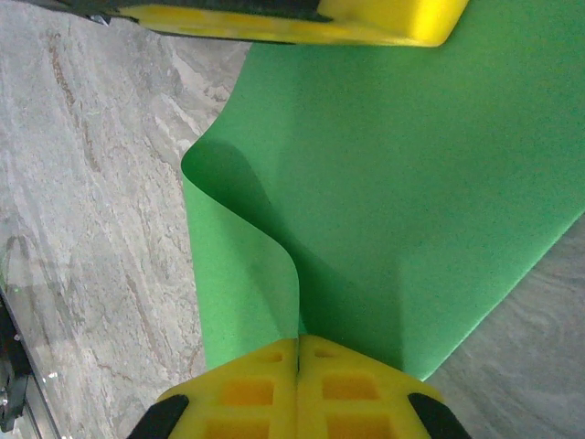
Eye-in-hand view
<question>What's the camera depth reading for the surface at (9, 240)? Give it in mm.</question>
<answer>~300 millimetres</answer>
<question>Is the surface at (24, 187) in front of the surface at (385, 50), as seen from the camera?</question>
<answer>No</answer>
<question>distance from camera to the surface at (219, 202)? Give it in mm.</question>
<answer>~116 millimetres</answer>
